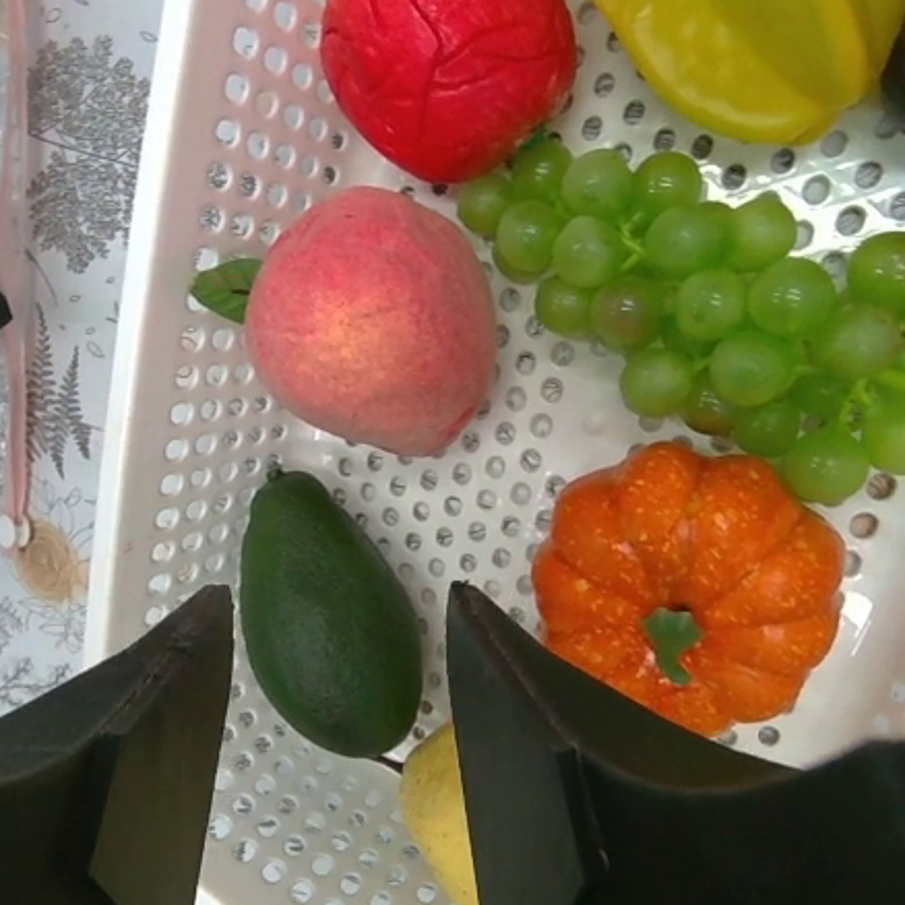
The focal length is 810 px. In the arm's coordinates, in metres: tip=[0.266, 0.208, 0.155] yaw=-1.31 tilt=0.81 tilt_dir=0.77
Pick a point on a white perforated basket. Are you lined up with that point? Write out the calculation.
White perforated basket: at (149, 408)
Spot straight below the gripper: (531, 488)
Gap right in the picture ≈ -0.094 m
Gap up in the picture ≈ 0.028 m
Picture right, in the arm's axes = (cos(yaw), sin(yaw)) = (cos(-1.31), sin(-1.31)) = (0.258, -0.966)
Picture up, in the arm's axes = (-sin(yaw), cos(yaw)) = (0.966, 0.258)
Move = gap right * picture right + gap up * picture up = -0.094 * (0.258, -0.966) + 0.028 * (0.966, 0.258) = (0.003, 0.098) m
Target = tip + move = (0.266, 0.208) + (0.003, 0.098) = (0.269, 0.306) m
Length of the move = sqrt(0.003^2 + 0.098^2) = 0.098 m
Lined up (within 0.02 m)? 0.098 >= 0.02, so no
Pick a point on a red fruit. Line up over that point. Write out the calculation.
Red fruit: at (449, 65)
Spot straight below the gripper: (531, 488)
Gap right in the picture ≈ -0.009 m
Gap up in the picture ≈ 0.114 m
Picture right, in the arm's axes = (cos(yaw), sin(yaw)) = (cos(-1.31), sin(-1.31)) = (0.258, -0.966)
Picture up, in the arm's axes = (-sin(yaw), cos(yaw)) = (0.966, 0.258)
Move = gap right * picture right + gap up * picture up = -0.009 * (0.258, -0.966) + 0.114 * (0.966, 0.258) = (0.108, 0.038) m
Target = tip + move = (0.266, 0.208) + (0.108, 0.038) = (0.374, 0.246) m
Length of the move = sqrt(0.108^2 + 0.038^2) = 0.114 m
Lined up before the move (within 0.02 m)? 0.114 >= 0.02, so no
